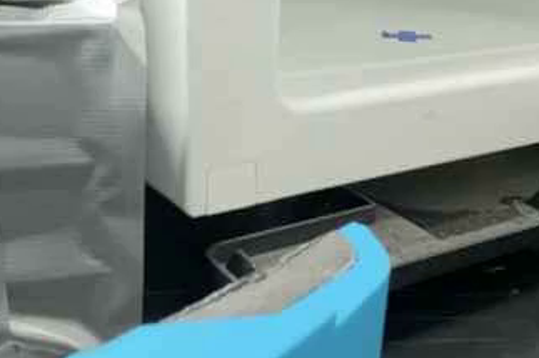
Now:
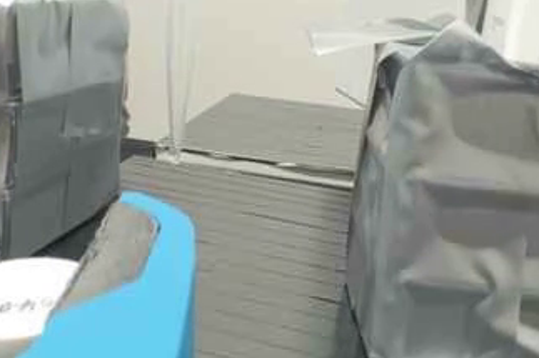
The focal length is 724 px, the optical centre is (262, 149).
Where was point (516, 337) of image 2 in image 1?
[11, 329]
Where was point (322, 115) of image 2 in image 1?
out of view
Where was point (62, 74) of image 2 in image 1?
out of view
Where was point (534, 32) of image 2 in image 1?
out of view
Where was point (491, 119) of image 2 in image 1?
out of view
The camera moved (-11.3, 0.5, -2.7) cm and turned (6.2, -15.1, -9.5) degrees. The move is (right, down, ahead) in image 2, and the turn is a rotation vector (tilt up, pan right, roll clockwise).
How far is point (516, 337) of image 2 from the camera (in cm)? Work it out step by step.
In image 1: (11, 329)
Lens distortion: small
With the camera's turn undone = (11, 329) rotated by (-6.2, 15.1, 9.5) degrees = (175, 374)
Disparity in x = 175 - 516 = -341 px
Pixels from centre = 175 - 262 = -87 px
Depth = (focal length * move right - pixels from centre * move ahead) / disparity = (724 * (-11.3) - (-87) * (-2.7)) / (-341) = (-8181.2 - 234.9) / (-341) = -8416.1 / (-341) = 24.7 cm
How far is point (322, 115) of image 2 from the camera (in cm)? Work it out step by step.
In image 1: out of view, so can't triangulate
Depth by eye: about 69.2 cm
